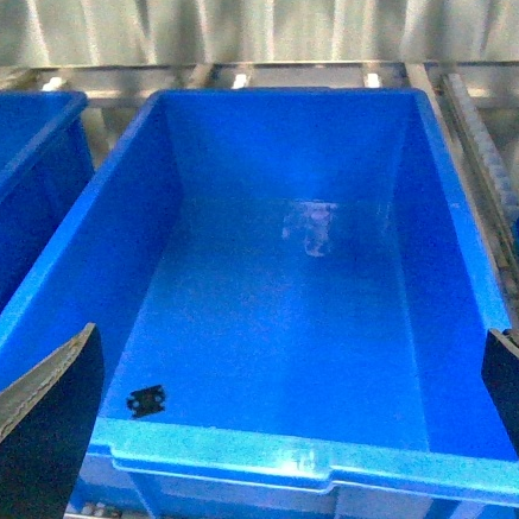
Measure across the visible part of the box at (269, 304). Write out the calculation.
True span ≈ 35.9 cm
Opposite edges: (12, 304), (504, 304)
Span in pixels = 504 - 12 = 492 px
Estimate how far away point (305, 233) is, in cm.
67.5
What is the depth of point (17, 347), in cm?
33.5
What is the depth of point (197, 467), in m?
0.246
